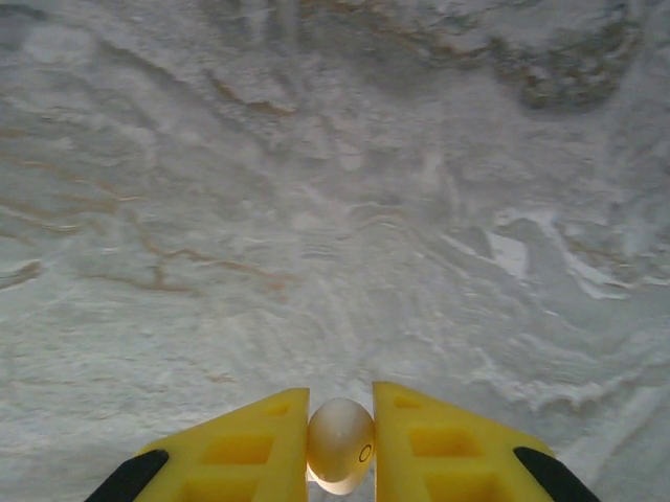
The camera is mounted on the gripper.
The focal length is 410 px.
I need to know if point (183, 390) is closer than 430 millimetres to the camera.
yes

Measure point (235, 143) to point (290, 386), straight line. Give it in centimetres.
11.6 centimetres

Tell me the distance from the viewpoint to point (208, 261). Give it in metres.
0.180 metres

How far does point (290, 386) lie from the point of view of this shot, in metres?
0.195 metres

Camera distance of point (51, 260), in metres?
0.160 metres

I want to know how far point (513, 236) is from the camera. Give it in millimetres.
234 millimetres

